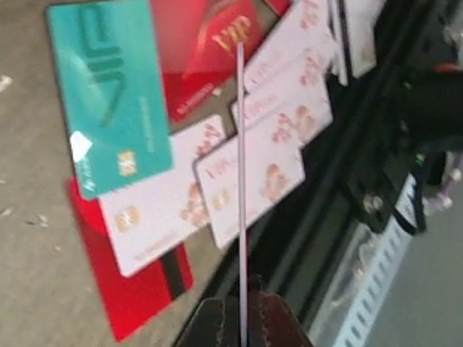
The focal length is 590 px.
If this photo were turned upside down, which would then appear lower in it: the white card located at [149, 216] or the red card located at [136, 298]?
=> the white card
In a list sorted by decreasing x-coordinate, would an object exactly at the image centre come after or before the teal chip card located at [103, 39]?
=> before
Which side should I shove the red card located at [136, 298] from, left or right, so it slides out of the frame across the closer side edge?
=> right
